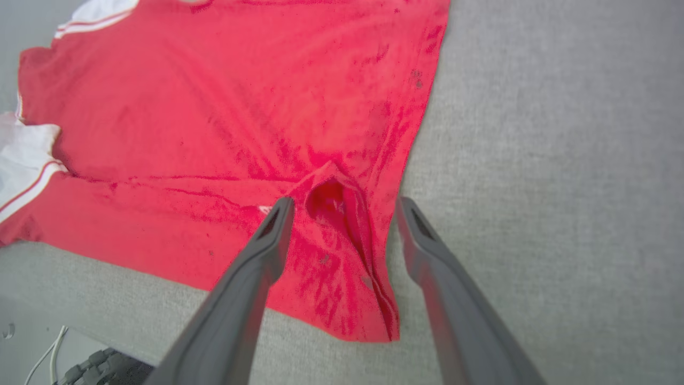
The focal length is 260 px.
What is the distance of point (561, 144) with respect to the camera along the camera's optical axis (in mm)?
141

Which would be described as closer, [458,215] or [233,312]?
[233,312]

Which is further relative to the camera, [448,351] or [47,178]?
[47,178]

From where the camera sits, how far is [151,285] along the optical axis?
0.607 feet

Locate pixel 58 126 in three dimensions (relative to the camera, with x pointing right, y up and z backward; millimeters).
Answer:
(-272, 61, -239)

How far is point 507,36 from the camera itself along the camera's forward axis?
16.4 cm

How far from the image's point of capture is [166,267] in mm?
181

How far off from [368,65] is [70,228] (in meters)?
0.267

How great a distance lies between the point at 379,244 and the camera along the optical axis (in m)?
0.149

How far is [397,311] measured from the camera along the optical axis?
0.142 m

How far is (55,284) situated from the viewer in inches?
8.27

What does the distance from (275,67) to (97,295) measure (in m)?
0.227

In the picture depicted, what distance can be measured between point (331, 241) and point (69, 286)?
23.3cm

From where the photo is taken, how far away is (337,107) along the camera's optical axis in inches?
6.83

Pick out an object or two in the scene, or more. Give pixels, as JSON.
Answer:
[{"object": "wheel", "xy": [80, 368]}]

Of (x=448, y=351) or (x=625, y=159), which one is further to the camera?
(x=625, y=159)

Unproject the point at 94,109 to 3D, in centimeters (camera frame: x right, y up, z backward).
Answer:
(-23.0, 7.5, -23.5)

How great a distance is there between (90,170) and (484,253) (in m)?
0.307
